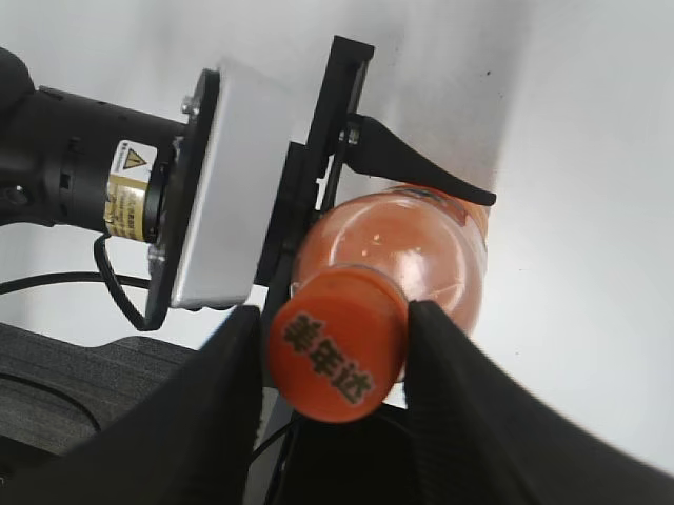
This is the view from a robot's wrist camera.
1. How much distance separates the camera from the surface at <56, 397>?
Roughly 141.4 cm.
2. Please tell me the depth of the surface at <370, 342> as seen from the camera.
10.6 cm or so.
3. Which one is closer up, the surface at <602, 122> or the surface at <177, 389>?
The closer one is the surface at <177, 389>.
4. i need the depth for the surface at <418, 19>
I'd say 31.7 cm.
5. Quick check: how far is the surface at <418, 19> from the surface at <56, 397>?
Looks like 148.3 cm.
6. Tell me the distance from the camera to the surface at <657, 335>.
Around 32.1 cm.
7. Please verify whether the lens is less than 20 cm from the surface at <488, 316>. True or false?
False
